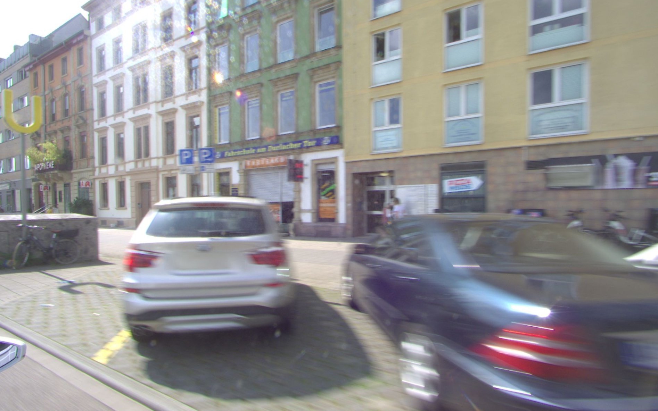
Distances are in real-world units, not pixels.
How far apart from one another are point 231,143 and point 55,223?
10427 millimetres

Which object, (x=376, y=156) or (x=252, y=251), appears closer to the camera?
(x=252, y=251)

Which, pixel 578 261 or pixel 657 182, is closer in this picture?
pixel 578 261

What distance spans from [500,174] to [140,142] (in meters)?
23.4

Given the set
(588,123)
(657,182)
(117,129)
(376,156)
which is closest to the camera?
(657,182)

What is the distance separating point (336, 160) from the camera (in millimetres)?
15615

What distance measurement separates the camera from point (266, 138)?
17.7m

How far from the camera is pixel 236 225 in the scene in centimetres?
362

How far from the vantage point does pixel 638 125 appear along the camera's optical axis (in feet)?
32.6

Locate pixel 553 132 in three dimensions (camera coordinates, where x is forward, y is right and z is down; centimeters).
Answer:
(1123, 734, -229)

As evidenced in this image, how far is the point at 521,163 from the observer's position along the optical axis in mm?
11592

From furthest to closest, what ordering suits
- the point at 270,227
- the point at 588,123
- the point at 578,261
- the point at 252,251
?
the point at 588,123 → the point at 270,227 → the point at 252,251 → the point at 578,261

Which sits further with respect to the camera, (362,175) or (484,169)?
(362,175)

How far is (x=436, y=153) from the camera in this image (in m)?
13.0

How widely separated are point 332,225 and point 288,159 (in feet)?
12.9

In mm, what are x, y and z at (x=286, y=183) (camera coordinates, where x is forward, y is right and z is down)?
(17513, -2195, -1103)

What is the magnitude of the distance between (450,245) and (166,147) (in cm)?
2381

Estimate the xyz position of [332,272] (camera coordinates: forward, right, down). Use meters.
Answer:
(8.34, 0.08, 1.58)

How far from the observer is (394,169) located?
1400 cm

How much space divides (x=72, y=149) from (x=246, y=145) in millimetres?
21419

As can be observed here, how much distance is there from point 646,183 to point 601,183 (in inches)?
39.5

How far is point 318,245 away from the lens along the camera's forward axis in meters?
13.2

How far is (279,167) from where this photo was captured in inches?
694
